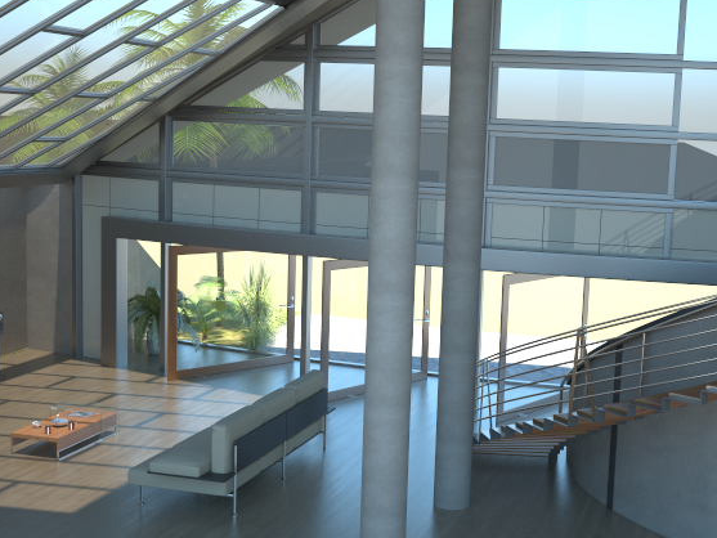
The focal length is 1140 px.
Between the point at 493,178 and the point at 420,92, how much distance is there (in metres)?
6.27

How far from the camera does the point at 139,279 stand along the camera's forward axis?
2009 cm

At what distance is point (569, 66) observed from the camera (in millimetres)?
14580

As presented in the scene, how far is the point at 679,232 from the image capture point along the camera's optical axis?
569 inches

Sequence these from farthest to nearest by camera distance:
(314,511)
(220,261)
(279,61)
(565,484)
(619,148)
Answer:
(220,261)
(279,61)
(619,148)
(565,484)
(314,511)

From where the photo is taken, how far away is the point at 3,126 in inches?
559

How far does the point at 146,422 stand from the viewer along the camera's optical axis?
1465cm

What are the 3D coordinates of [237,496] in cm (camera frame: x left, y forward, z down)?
(123, 1190, 234)

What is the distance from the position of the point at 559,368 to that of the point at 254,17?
6.35 meters

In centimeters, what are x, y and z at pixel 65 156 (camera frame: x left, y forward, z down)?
(416, 1682, -161)

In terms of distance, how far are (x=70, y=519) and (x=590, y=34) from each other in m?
8.52

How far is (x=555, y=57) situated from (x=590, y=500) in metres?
5.84

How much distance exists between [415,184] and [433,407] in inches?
283

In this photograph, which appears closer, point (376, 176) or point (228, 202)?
point (376, 176)

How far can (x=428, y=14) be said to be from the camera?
15141 millimetres

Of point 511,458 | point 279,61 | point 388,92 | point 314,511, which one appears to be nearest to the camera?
point 388,92

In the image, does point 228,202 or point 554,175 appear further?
point 228,202

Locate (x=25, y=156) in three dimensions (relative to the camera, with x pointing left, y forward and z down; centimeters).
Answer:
(447, 1596, -152)

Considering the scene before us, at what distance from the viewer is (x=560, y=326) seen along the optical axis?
1590cm

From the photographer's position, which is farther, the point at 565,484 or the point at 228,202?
the point at 228,202

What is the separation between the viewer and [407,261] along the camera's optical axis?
9.04 m

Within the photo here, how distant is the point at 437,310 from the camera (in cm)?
2372

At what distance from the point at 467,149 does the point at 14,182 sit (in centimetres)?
812
